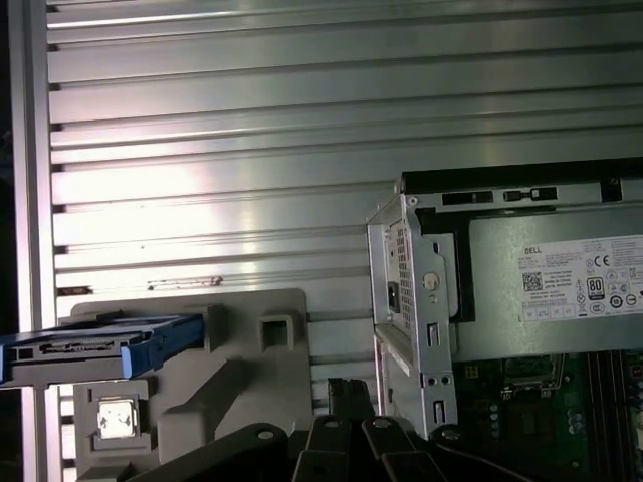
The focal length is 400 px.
Query: Find the distance between the ribbed metal table at pixel (251, 121) and the grey power box at pixel (547, 301). I need it in inches.
Result: 12
Query: Work out how far the grey power box at pixel (547, 301) is from the camera's viewpoint. I need it in inches.
Result: 8
Query: For the ribbed metal table at pixel (251, 121) and the open computer case at pixel (412, 301), how much farther from the camera is the first in inches?
Result: 7
